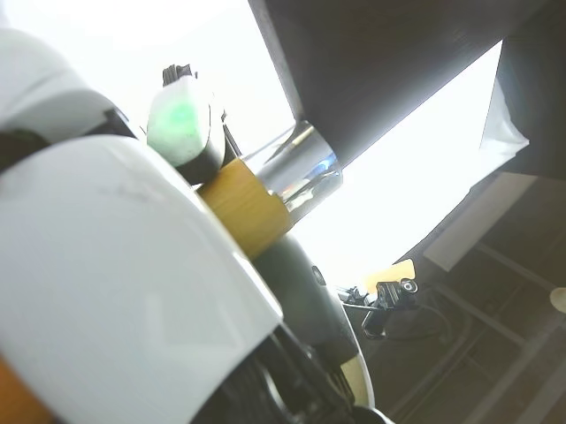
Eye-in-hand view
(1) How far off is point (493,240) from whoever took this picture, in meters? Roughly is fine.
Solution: The camera is 1.81 m from point (493,240).
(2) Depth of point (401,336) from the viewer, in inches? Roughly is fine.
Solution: 75 in.
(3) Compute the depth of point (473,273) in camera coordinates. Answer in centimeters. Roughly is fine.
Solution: Maybe 185 cm.
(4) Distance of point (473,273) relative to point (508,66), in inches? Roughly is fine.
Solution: Around 65 in.
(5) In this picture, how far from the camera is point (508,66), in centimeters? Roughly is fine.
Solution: Around 49 cm.
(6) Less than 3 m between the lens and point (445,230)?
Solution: Yes.
